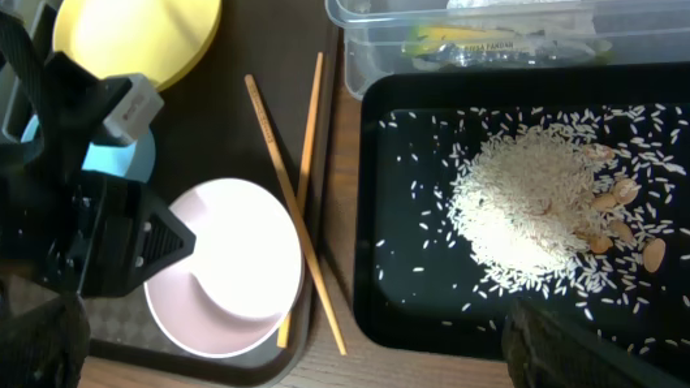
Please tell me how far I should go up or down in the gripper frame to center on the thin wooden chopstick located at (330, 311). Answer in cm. Down by 14.2 cm
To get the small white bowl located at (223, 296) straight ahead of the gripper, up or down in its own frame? Down
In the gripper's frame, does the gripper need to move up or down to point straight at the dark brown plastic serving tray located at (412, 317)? Down
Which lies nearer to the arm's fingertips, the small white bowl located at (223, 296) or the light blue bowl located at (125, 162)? The small white bowl
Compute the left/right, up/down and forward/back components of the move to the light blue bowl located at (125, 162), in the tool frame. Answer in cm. Left by 13.8 cm, then down by 6.1 cm, then forward by 25.0 cm
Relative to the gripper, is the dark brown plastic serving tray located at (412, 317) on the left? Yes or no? No
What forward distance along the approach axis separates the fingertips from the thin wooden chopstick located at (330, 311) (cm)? 16.5 cm
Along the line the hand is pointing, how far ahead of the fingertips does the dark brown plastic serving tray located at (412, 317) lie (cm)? 15.7 cm
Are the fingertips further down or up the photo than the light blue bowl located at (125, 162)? Down
